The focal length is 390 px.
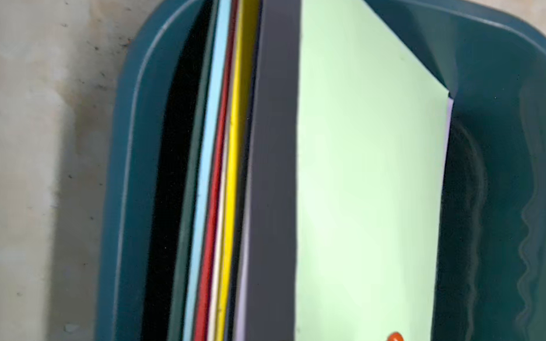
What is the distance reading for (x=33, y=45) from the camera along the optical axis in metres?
0.201

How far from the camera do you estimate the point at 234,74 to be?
114mm

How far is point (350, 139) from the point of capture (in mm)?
100

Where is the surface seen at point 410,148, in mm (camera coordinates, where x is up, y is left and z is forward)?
(7, -45, 124)

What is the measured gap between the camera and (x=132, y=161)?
125 mm

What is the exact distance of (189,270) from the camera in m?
0.109

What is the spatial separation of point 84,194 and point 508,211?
0.622ft

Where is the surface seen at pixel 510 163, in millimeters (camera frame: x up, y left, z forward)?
(4, -108, 164)

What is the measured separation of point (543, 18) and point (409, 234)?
167mm

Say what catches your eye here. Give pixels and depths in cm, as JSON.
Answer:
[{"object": "pale green paper envelope", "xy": [366, 194], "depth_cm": 10.0}]

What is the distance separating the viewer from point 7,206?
0.630ft

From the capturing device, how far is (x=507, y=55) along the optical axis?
0.141m

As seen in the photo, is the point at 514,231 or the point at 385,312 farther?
the point at 514,231

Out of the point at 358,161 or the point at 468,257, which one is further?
the point at 468,257

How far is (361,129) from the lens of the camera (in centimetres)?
10.4

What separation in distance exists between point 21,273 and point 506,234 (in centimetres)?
21.3

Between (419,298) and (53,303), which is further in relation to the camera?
(53,303)

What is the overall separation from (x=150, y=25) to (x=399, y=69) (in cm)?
7.2
